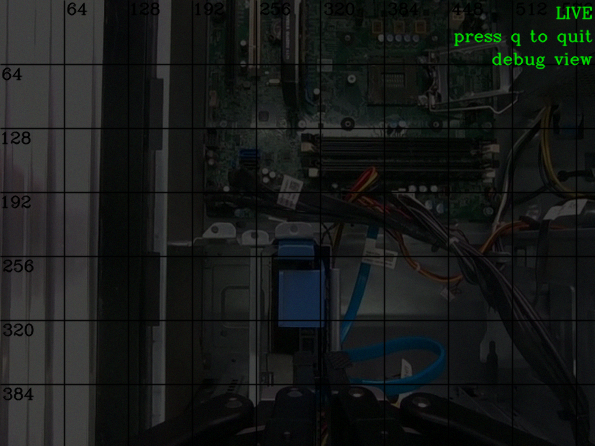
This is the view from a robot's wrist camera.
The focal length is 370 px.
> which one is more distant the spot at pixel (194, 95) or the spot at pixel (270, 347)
the spot at pixel (194, 95)
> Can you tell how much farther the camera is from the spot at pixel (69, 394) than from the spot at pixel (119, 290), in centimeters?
~17.6 centimeters
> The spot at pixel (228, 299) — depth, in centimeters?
~32.4 centimeters
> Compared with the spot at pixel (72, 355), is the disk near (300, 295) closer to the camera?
yes
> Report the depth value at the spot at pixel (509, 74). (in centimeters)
~28.9 centimeters
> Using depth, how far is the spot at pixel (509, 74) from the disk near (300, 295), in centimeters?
~25.6 centimeters
